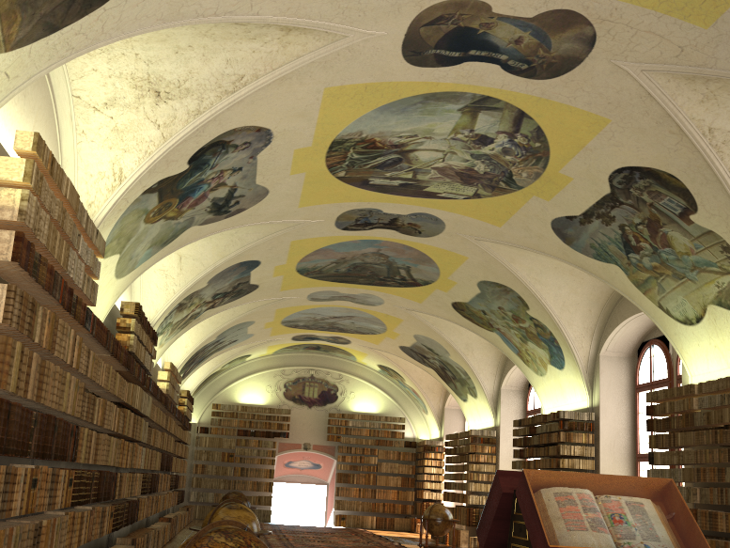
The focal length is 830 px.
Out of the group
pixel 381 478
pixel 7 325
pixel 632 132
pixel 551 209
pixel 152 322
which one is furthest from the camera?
pixel 381 478

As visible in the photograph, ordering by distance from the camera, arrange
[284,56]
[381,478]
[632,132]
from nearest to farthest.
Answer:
[284,56], [632,132], [381,478]

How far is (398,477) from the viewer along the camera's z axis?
3581 cm

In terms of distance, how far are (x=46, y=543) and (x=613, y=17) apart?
903cm

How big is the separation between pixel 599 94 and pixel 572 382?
1095 cm

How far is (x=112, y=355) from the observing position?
13071 mm

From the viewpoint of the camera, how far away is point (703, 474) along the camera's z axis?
1366 cm

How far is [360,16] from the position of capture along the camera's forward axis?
10.1m

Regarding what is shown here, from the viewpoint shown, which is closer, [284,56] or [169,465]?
[284,56]

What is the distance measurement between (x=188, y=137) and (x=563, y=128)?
224 inches

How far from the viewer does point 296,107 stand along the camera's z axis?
12200mm

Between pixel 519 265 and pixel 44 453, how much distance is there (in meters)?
12.7

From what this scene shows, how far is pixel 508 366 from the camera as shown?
27386 mm

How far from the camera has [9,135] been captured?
29.4ft

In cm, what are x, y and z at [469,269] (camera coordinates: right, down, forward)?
(256, -11, 2058)

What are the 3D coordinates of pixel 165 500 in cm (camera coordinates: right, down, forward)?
(-593, 674, 2440)

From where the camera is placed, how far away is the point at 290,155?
1400 centimetres

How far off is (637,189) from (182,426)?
846 inches

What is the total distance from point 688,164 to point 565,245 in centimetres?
459

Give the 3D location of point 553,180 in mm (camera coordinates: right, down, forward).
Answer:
(3297, -1620, 14737)

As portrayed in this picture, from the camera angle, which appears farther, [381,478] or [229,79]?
[381,478]

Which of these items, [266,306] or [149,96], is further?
[266,306]

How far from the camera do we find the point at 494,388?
28.1m
